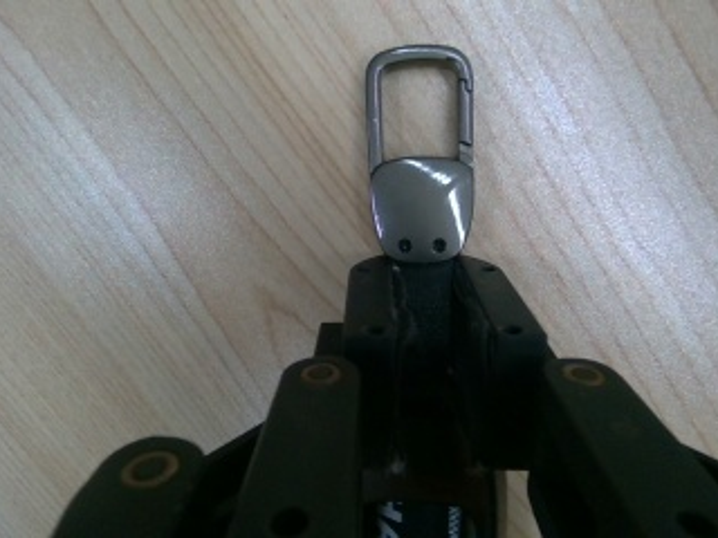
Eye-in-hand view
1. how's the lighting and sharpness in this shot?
it's a bit soft and grainy, with the gripper in deep shadow and bright glints on the shiny metal.
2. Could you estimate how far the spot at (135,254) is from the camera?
The camera sees the spot at (135,254) at a depth of 11.3 cm.
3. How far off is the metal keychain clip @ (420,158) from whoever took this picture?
The distance from the camera to the metal keychain clip @ (420,158) comes out to 8.4 cm.
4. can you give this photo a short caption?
gripper holding a metal clip over a wood-grain surface
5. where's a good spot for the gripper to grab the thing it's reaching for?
by the dark strap
